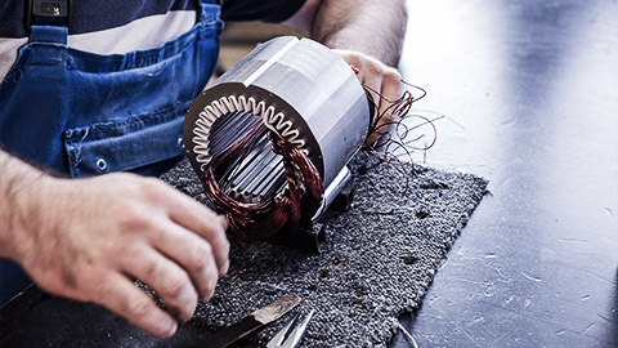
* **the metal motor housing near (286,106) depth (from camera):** 92.7 cm
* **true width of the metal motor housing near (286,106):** 15.9 cm
